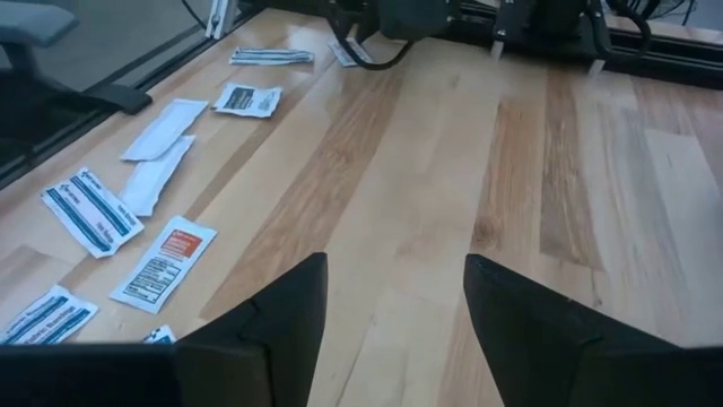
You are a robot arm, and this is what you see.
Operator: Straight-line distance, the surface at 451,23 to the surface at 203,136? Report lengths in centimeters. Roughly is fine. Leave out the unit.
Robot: 31
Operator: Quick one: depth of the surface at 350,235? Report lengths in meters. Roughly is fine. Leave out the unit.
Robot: 0.24
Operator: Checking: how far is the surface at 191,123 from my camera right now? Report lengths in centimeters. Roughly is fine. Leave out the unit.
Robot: 32
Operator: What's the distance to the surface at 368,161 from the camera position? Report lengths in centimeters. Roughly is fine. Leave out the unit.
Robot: 29
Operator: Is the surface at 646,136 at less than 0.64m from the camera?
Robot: yes
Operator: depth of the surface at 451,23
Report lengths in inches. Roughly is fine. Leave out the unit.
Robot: 17
